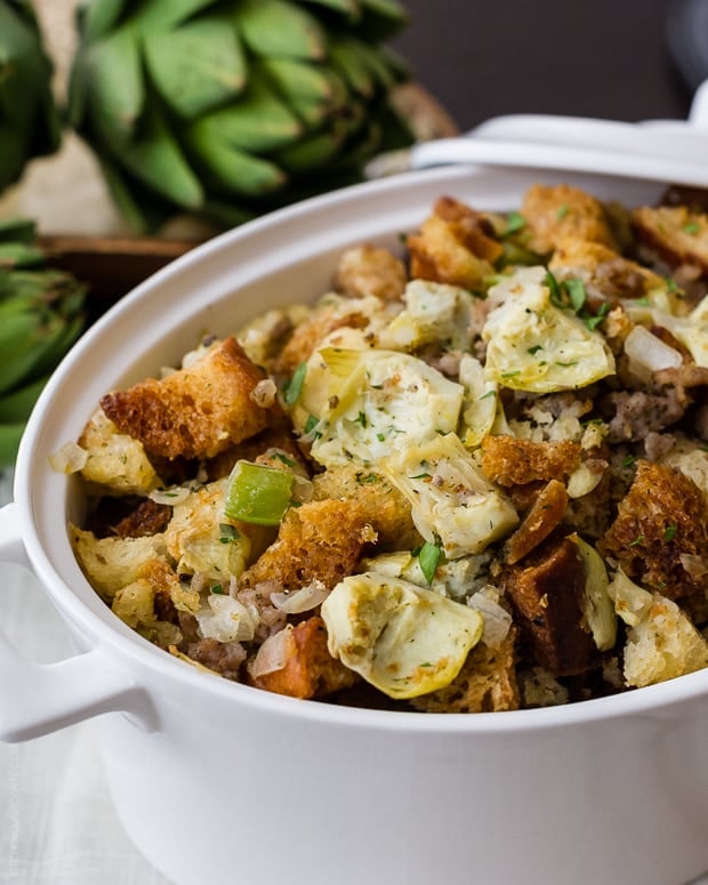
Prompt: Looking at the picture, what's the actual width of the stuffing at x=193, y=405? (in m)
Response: Somewhere near 0.022m.

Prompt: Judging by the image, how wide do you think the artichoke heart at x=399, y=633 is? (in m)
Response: Somewhere near 0.032m.

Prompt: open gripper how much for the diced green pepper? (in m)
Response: It measures about 0.014m.

